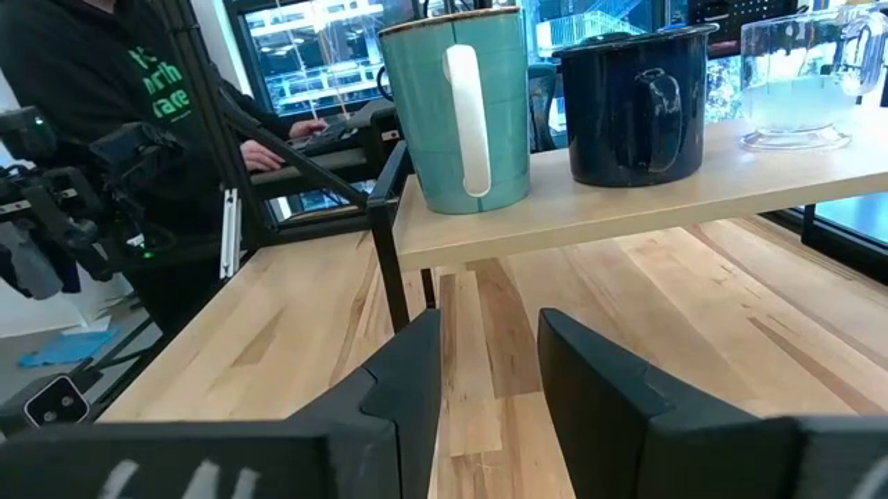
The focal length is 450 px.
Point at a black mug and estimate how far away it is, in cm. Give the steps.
Position in the image: (633, 75)
Endpoints: (635, 37), (649, 184)
Apparent size = sqrt((649 - 635)^2 + (184 - 37)^2) = 148 px
True size: about 8.8 cm
Distance from the camera = focal length * true size / apparent size = 450 * 8.8 / 148 = 26.8 cm
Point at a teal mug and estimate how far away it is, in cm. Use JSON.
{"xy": [454, 56], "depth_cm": 23.9}
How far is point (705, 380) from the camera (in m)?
0.32
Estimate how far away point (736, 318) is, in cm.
38.3
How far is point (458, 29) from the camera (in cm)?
24.3
